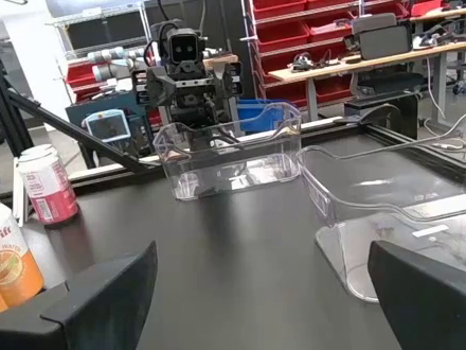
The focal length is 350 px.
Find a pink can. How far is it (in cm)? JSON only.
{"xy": [41, 169], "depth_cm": 57.8}
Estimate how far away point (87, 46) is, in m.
3.528
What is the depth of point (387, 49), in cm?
268.0
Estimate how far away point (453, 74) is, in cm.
397.1
